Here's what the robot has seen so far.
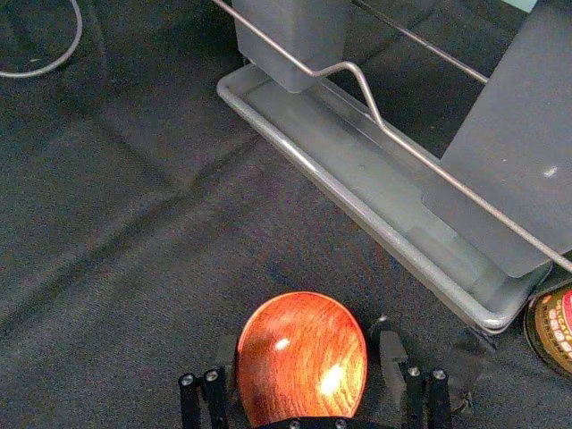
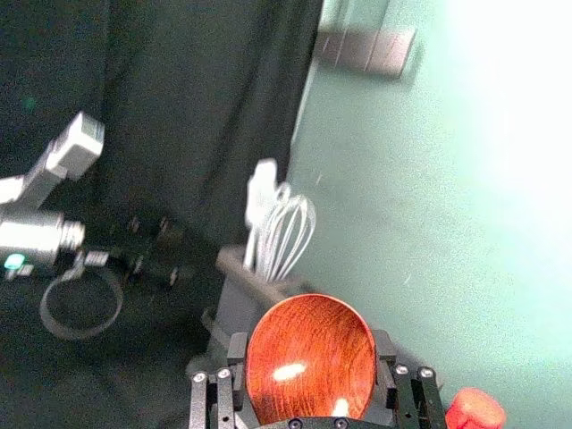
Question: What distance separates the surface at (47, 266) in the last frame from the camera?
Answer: Roughly 37.9 centimetres.

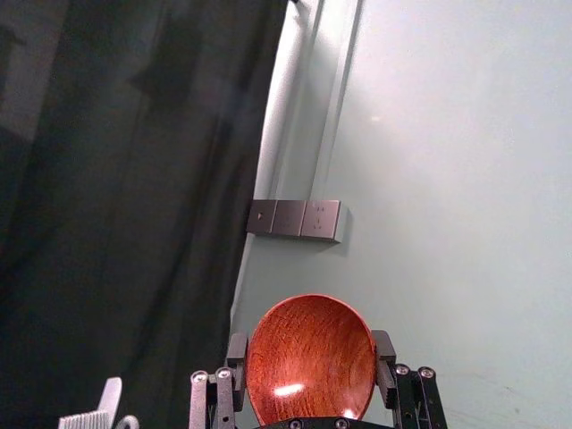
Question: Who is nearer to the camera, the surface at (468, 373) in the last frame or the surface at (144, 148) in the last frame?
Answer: The surface at (468, 373) in the last frame.

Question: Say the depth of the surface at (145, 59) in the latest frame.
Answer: Roughly 77.6 centimetres.

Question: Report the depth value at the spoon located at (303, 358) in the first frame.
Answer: Roughly 17.2 centimetres.

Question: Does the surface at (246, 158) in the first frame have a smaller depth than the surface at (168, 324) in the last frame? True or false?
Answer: True.

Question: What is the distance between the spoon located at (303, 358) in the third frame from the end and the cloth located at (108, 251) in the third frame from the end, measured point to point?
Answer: Roughly 13.3 centimetres.

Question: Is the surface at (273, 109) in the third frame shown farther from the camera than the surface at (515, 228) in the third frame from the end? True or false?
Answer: True.

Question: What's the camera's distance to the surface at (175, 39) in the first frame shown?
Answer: Roughly 29.5 centimetres.

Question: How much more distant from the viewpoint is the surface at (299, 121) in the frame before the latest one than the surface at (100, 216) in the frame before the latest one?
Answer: Roughly 21.2 centimetres.

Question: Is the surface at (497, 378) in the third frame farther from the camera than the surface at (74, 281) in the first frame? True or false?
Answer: True.

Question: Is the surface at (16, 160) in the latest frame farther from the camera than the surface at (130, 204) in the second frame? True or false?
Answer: False.

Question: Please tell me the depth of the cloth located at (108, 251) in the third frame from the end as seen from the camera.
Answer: Roughly 21.4 centimetres.

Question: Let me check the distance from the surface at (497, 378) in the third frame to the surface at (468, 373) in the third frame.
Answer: Roughly 4.0 centimetres.

